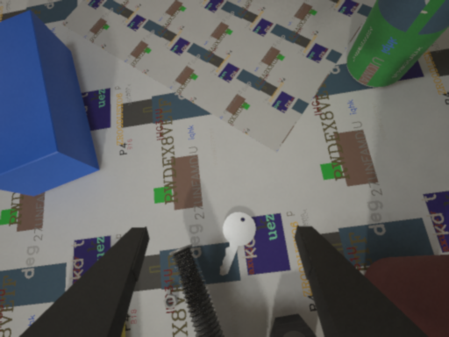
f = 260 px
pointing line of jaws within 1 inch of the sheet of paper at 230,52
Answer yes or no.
No

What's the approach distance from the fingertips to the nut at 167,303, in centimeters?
2.2

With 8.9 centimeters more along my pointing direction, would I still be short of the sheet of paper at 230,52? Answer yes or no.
Yes

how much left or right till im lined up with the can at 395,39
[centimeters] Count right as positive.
12.7

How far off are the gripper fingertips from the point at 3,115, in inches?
8.3

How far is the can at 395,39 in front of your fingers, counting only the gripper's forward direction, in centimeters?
11.7

